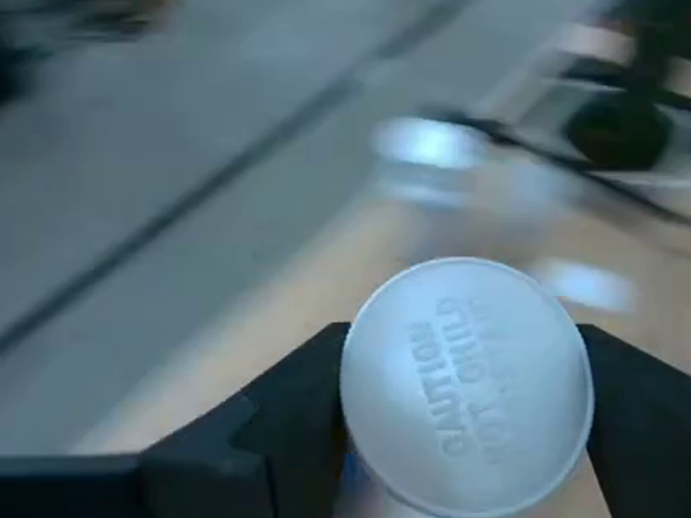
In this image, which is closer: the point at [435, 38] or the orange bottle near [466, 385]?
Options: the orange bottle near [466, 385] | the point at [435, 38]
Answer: the orange bottle near [466, 385]
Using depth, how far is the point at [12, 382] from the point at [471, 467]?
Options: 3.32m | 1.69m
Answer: 1.69m
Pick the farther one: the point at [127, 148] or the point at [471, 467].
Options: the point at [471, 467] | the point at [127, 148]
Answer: the point at [127, 148]
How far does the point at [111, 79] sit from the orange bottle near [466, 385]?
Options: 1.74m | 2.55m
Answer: 2.55m
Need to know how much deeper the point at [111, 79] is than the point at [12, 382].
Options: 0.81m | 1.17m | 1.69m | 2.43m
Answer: 0.81m
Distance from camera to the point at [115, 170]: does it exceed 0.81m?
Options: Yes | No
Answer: Yes
